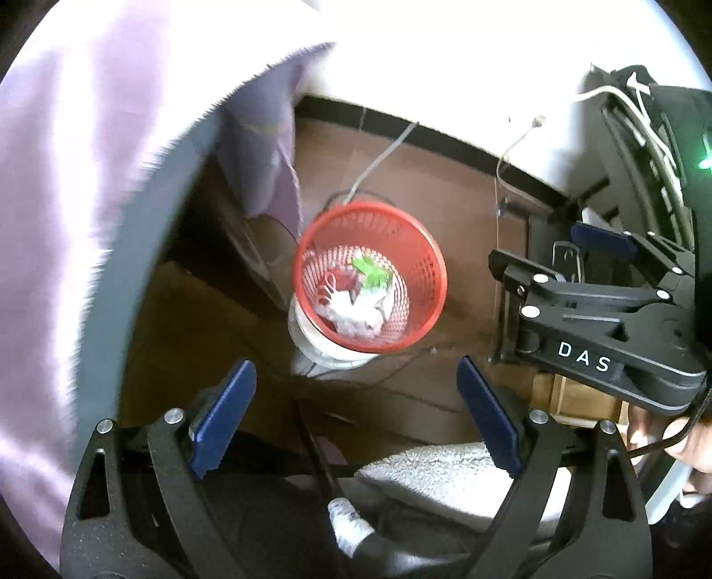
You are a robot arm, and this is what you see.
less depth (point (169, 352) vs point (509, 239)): point (169, 352)
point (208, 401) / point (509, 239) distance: 1094 millimeters
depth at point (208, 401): 75 millimeters
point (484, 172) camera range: 996 millimeters
